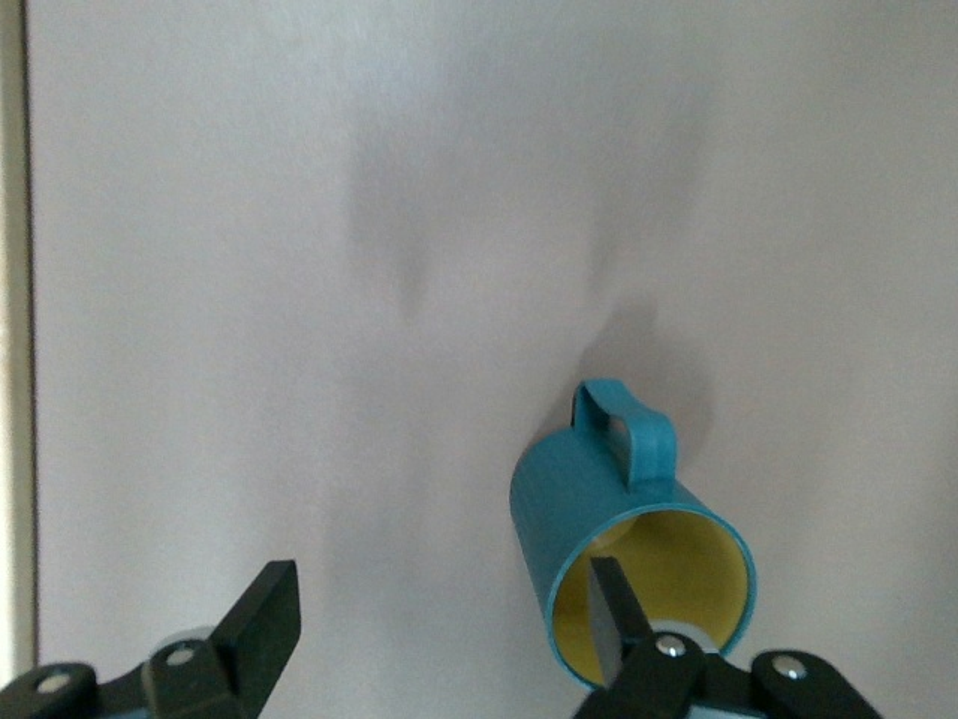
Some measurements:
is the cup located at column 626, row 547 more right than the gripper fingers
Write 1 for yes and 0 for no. 1
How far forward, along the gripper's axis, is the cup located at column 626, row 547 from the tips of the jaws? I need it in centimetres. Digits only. 11.2
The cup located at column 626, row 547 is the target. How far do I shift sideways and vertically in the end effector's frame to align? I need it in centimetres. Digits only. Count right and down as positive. (8.2, 4.4)
